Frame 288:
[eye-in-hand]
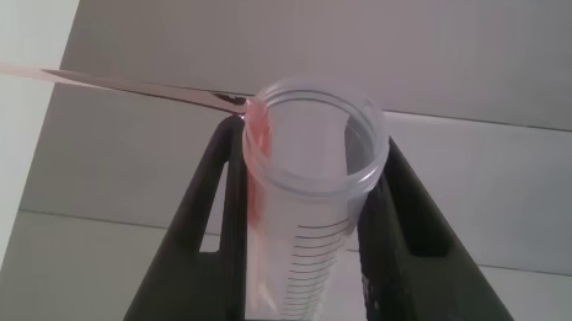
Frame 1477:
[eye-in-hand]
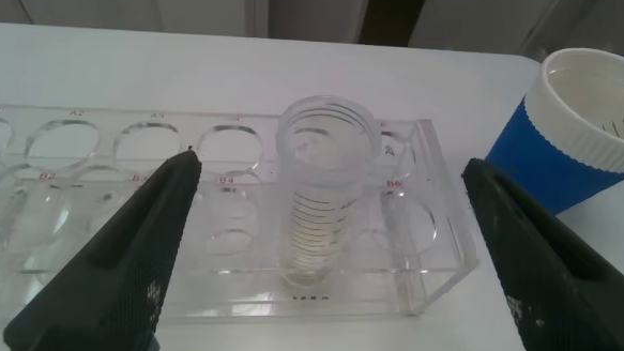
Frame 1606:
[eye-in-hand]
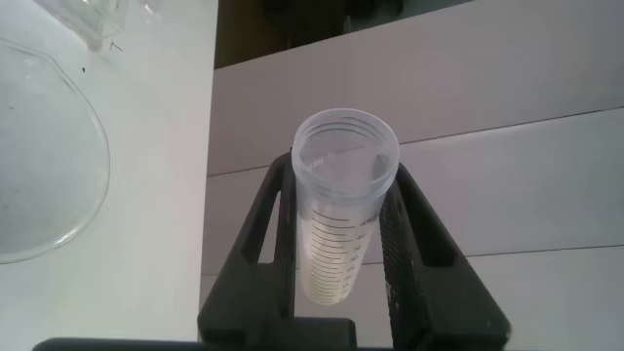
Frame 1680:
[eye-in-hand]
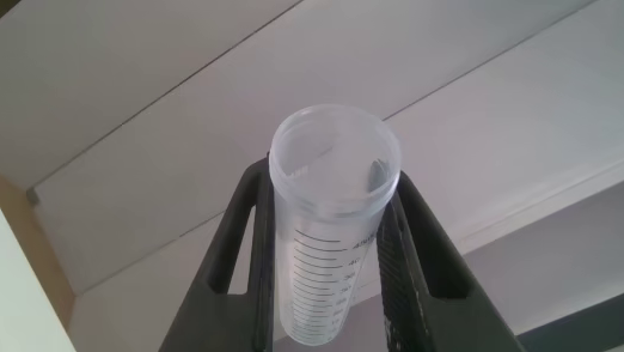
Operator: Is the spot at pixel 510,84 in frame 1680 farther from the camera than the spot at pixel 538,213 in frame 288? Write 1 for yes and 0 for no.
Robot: 0
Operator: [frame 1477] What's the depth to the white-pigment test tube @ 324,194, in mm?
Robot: 109 millimeters
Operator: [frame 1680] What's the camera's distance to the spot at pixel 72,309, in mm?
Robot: 1187 millimeters
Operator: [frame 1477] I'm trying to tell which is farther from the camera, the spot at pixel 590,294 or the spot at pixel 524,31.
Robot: The spot at pixel 524,31
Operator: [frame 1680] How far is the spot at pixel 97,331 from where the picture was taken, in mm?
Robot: 1082 millimeters
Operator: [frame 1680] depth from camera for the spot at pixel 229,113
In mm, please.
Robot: 1112 millimeters
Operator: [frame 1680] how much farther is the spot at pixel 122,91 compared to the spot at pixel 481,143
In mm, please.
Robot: 237 millimeters
